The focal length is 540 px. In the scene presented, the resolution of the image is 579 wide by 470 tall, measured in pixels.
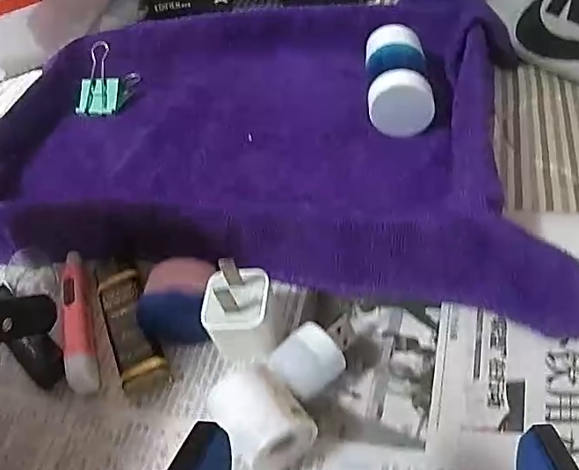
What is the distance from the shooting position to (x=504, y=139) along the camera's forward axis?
290 millimetres

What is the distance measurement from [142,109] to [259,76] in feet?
0.287

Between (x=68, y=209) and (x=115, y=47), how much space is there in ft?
0.706

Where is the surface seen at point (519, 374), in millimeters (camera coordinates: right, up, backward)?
(89, -54, -191)

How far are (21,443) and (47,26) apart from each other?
0.393 metres

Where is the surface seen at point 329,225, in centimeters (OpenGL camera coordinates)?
(1.6, 0.4, -21.9)

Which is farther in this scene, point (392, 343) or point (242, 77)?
point (242, 77)

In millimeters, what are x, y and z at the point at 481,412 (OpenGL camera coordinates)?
(71, -66, -185)

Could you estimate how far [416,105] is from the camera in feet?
0.916

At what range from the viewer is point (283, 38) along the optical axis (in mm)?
380

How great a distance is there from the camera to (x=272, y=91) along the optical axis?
14.03 inches

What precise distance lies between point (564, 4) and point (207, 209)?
0.236 m

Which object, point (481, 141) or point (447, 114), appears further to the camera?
point (447, 114)

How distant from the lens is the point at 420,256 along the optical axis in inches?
8.34

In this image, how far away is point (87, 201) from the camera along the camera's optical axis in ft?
0.859

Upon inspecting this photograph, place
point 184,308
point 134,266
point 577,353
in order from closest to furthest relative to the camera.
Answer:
point 577,353
point 184,308
point 134,266

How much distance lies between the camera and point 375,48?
0.311 metres

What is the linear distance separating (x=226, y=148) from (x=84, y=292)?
120mm

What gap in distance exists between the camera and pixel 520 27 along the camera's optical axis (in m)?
0.308

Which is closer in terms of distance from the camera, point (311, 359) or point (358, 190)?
point (311, 359)

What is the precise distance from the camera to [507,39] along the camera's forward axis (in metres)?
0.320

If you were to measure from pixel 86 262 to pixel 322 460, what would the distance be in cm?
16.9

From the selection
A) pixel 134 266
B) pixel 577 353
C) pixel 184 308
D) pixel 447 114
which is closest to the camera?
pixel 577 353
